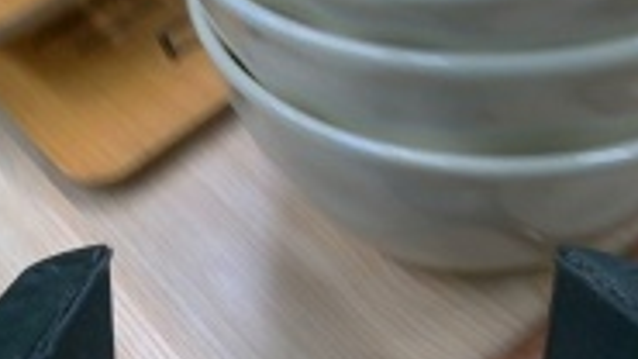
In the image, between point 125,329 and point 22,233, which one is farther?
point 22,233

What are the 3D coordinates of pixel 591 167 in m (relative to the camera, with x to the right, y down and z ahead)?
(0.041, -0.002, 0.118)

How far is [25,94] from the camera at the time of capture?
22.5 cm

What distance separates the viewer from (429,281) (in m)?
0.180

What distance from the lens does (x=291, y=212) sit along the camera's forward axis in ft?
0.646

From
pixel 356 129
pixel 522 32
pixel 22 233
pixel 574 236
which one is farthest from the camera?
pixel 22 233

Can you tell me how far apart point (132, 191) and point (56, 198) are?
0.022m

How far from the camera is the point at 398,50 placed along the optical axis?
106mm

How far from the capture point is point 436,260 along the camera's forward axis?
0.512 feet

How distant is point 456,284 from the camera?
17.9 centimetres

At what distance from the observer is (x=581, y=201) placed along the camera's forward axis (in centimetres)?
12.9

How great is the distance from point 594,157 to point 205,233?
0.107 metres

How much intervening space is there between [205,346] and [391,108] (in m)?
0.086

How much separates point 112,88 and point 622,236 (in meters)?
0.144

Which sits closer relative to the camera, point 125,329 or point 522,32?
point 522,32

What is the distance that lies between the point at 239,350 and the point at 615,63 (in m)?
0.106

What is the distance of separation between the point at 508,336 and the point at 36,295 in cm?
11.7

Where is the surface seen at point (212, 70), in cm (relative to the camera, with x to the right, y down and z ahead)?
(-3.2, -3.2, 22.3)

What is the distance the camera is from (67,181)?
0.211 m

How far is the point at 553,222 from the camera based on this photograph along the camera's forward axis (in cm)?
13.6

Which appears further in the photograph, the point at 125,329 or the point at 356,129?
the point at 125,329

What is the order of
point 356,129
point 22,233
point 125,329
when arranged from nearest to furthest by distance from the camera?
1. point 356,129
2. point 125,329
3. point 22,233

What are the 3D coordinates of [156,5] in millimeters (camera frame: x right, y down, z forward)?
(-53, -56, 245)
